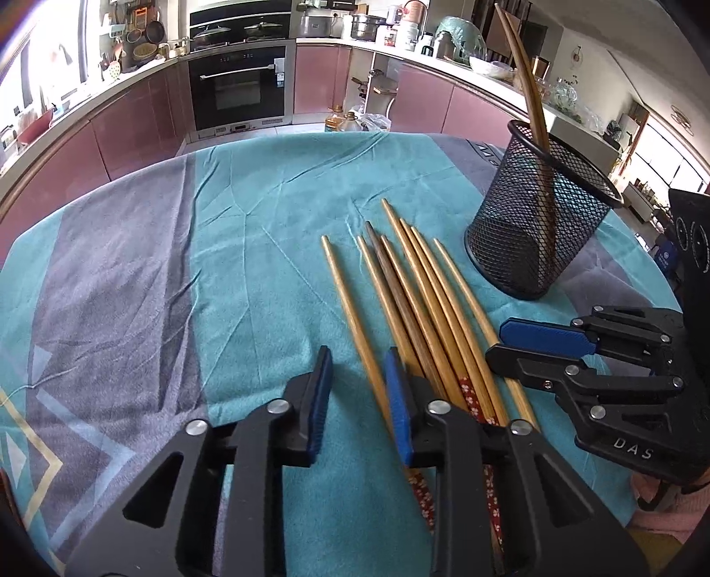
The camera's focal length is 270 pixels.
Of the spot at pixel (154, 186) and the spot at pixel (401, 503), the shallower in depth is the spot at pixel (401, 503).
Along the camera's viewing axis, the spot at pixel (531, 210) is 119 mm out.
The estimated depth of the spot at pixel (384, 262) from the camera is 152 mm.
